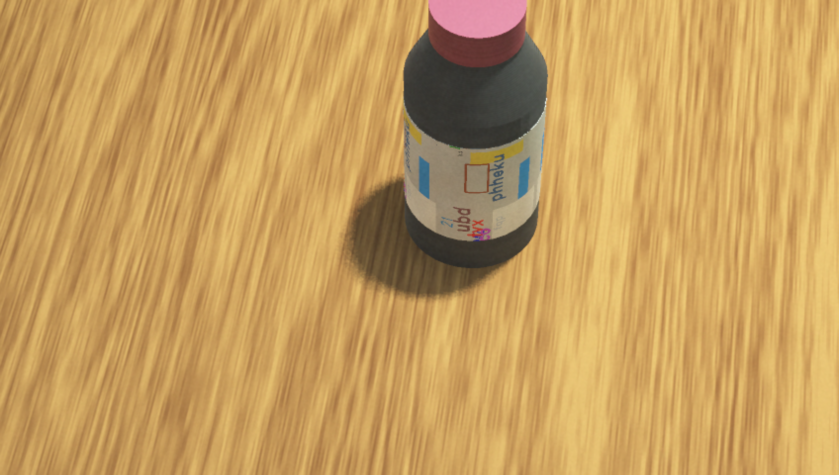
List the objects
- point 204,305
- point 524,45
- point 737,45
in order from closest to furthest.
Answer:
point 524,45 < point 204,305 < point 737,45

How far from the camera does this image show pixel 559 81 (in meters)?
0.764

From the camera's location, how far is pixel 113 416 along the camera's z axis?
26.59 inches

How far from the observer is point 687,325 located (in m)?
0.697

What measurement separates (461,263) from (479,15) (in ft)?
0.338

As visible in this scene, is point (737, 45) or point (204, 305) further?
point (737, 45)

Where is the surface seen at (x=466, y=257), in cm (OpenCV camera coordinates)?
(1.6, 0.7, 70.8)

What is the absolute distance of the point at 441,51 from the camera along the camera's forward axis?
647mm

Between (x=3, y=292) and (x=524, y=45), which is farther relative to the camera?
(x=3, y=292)

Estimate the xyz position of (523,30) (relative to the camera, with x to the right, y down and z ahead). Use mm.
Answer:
(32, -63, 647)

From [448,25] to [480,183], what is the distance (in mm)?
61

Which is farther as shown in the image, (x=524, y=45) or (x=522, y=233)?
(x=522, y=233)

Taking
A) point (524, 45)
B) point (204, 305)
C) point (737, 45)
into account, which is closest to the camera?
point (524, 45)

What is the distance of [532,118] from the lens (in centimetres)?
66.5

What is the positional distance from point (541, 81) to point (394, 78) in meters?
0.112

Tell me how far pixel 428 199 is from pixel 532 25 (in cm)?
11.8

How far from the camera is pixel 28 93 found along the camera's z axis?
2.495ft

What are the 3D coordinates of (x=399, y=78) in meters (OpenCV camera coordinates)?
(-0.007, -0.057, 0.765)

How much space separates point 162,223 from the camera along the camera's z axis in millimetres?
724

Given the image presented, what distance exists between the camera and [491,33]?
0.636 metres

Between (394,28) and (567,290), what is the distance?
0.439 feet

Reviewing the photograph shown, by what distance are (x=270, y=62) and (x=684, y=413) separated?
0.674ft

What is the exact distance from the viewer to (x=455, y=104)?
653 millimetres
